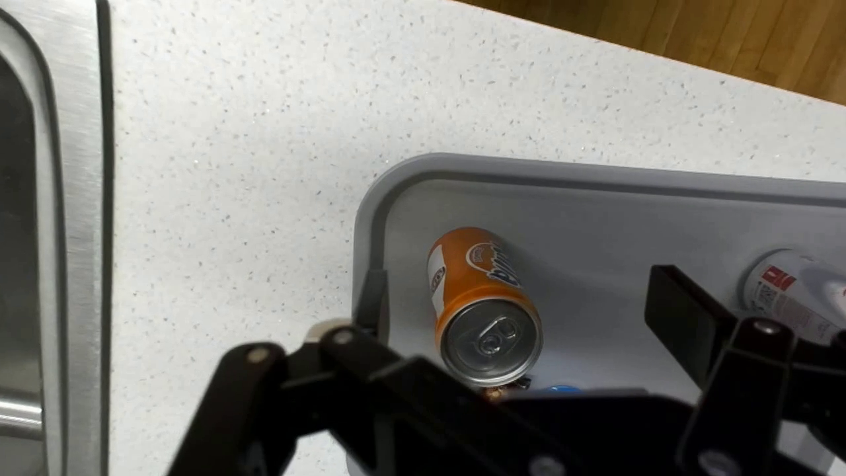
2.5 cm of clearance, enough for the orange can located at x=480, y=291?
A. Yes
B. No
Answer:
B.
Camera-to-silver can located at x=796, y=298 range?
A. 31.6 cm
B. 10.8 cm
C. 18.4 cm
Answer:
A.
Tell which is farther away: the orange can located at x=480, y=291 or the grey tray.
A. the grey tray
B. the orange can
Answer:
A.
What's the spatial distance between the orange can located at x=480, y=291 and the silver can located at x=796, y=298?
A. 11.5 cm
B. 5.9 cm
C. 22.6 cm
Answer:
C.
